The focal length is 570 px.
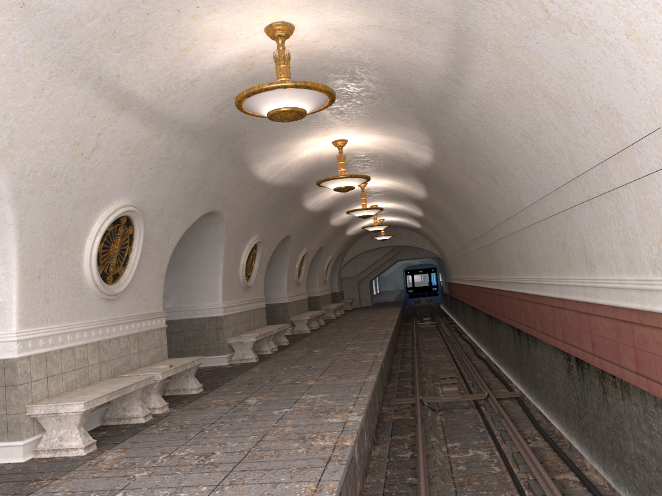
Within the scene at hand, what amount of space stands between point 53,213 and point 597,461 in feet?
21.6

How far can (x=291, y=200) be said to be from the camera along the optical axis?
44.8ft

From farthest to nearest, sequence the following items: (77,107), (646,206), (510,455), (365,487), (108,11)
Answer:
(510,455) → (365,487) → (77,107) → (108,11) → (646,206)

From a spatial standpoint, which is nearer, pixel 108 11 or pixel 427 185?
pixel 108 11

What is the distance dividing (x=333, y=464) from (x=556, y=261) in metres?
4.07

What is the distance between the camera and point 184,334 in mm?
11496

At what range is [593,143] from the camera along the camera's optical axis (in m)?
4.63

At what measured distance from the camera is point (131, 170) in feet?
22.5

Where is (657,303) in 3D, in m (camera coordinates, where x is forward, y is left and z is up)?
(4.27, -2.43, -0.42)

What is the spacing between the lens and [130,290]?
7741 millimetres

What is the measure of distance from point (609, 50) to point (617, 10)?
38 cm

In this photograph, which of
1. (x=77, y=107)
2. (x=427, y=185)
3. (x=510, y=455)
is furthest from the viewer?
(x=427, y=185)

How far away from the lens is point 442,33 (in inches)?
206

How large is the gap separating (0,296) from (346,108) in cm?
526

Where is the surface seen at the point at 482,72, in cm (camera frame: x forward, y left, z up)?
(550, -146, 169)

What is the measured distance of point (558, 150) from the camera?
5.44m

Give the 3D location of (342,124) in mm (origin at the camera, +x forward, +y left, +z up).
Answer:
(9452, -187, 2041)

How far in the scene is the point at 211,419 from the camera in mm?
6491

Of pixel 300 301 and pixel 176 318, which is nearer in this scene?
pixel 176 318

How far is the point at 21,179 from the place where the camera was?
5208mm

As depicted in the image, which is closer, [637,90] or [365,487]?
[637,90]

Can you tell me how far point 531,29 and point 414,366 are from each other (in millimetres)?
11681

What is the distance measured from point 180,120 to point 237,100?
167 cm
